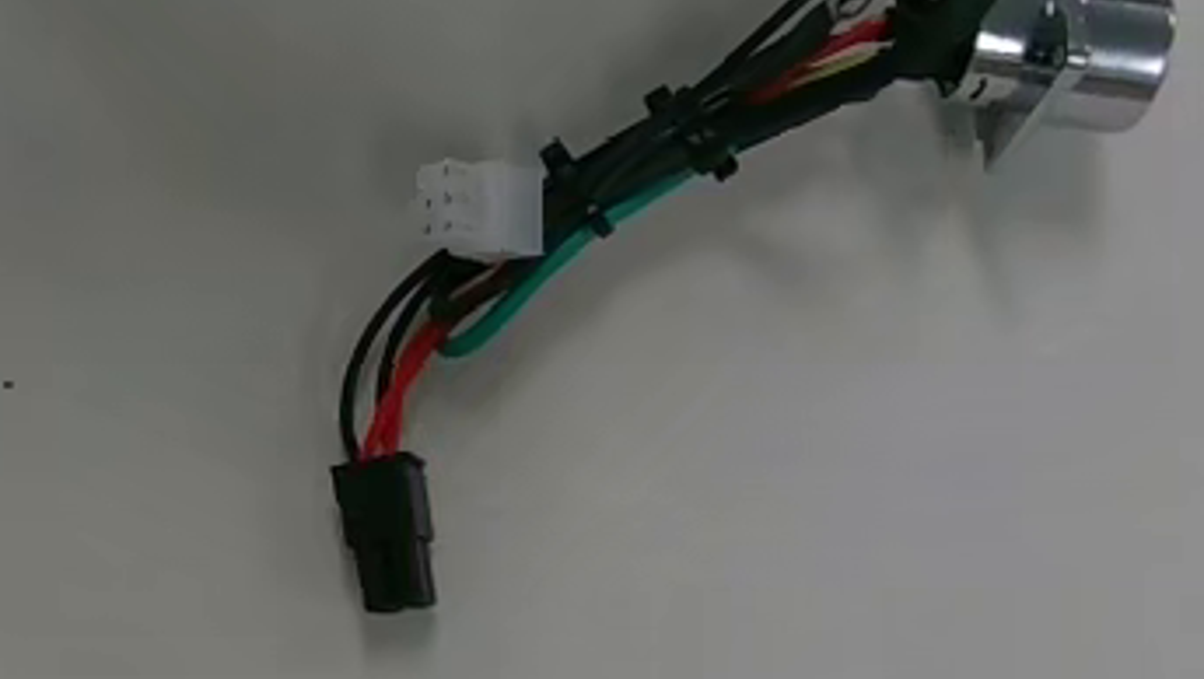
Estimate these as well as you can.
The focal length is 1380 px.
For the black plug at pixel x=390, y=523, is its width over 0.029 m? Yes or no?
Answer:
no
Report the depth value at the black plug at pixel x=390, y=523. (in meters) Roughly is fine. Number only.
Answer:
0.23
